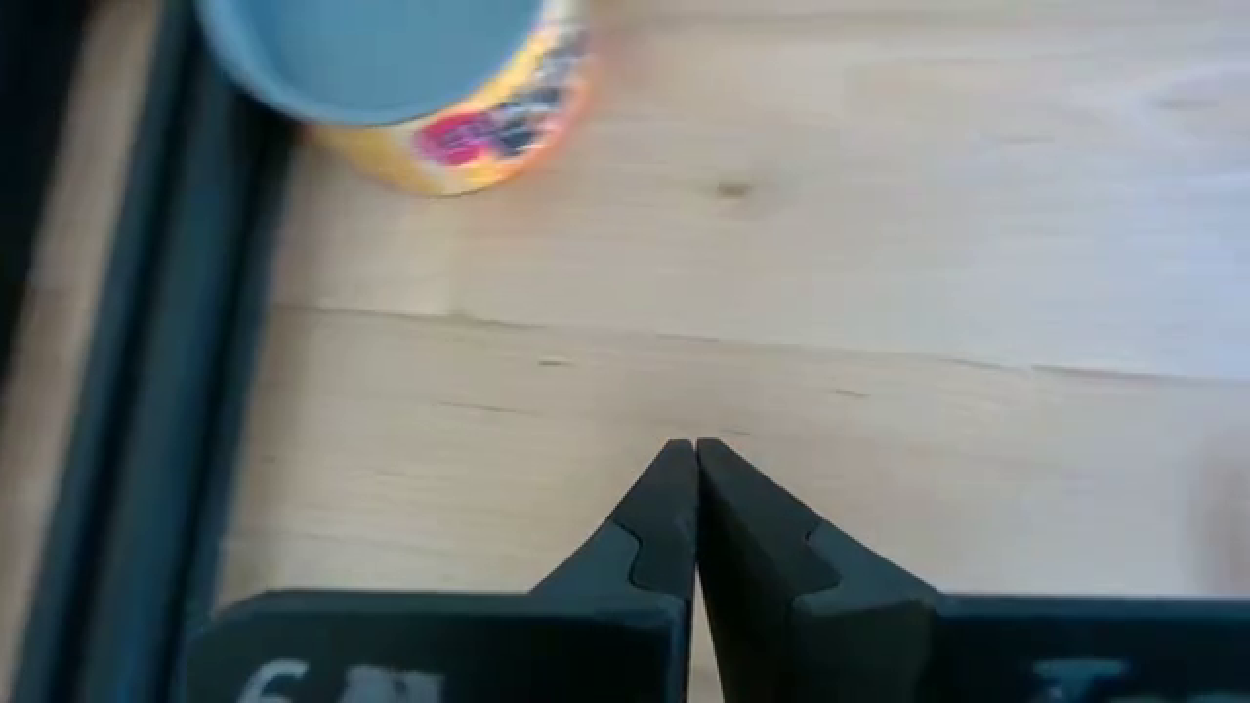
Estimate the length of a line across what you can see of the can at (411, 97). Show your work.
Actual span ≈ 6.1 cm
Opposite edges: (258, 97), (584, 97)
Span in pixels = 584 - 258 = 326 px
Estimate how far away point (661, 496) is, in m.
0.081
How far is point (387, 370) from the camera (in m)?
0.130
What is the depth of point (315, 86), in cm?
10.6
